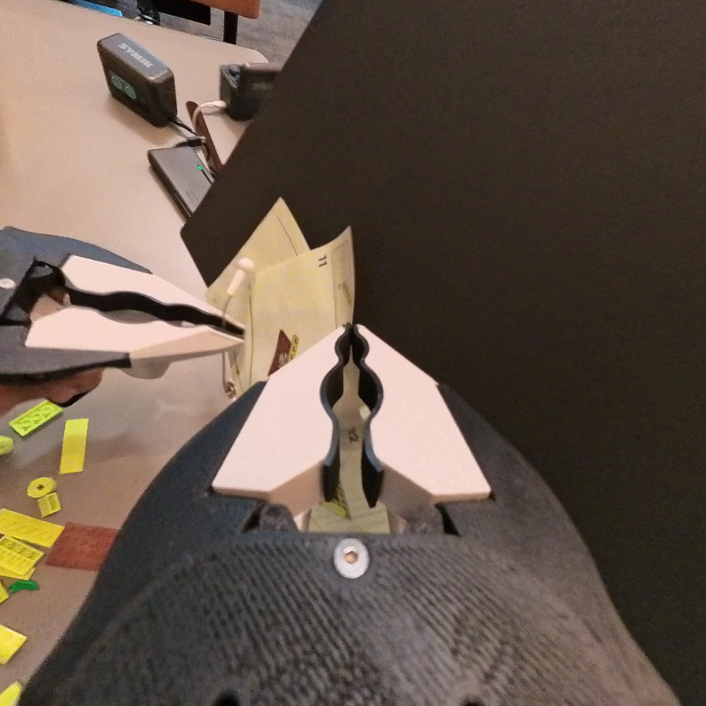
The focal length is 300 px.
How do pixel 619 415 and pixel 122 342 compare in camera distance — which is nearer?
pixel 619 415

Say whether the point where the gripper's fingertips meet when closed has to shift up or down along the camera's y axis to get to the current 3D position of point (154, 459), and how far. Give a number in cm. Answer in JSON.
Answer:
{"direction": "down", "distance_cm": 12.3}

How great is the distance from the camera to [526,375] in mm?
121

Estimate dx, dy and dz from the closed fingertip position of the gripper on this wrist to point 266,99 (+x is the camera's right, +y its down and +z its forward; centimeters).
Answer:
(-4.9, -12.8, 1.4)

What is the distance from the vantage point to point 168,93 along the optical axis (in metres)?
0.394

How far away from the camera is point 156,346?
6.57 inches

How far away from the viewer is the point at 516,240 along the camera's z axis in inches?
4.48

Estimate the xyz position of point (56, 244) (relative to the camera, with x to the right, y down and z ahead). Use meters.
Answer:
(-0.171, -0.063, 0.171)

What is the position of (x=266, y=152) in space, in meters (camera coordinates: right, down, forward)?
(-0.051, -0.117, 0.173)

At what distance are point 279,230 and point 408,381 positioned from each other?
133mm

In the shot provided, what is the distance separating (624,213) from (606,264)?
0.016 meters

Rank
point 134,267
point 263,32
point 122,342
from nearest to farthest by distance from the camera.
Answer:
1. point 122,342
2. point 134,267
3. point 263,32

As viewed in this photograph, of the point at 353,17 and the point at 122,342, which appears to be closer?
the point at 353,17

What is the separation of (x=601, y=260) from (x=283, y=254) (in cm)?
15.2

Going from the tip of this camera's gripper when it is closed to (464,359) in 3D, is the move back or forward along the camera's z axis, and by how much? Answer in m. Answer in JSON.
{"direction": "back", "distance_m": 0.019}

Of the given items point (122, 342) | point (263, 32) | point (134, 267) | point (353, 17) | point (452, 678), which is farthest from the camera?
point (263, 32)

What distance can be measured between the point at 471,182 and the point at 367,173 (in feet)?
0.159

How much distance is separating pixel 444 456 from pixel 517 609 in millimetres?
30

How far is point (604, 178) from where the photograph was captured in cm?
9.7

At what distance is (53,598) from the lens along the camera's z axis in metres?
0.244

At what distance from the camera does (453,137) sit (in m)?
0.118

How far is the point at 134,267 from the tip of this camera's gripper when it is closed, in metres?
0.146

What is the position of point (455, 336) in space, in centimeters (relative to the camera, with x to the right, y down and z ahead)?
(4.6, -0.8, 13.4)

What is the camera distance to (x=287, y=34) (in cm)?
170.7

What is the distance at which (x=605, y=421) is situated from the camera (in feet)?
0.360

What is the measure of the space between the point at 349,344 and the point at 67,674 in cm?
11.0

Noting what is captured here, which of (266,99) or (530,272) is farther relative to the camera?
(266,99)
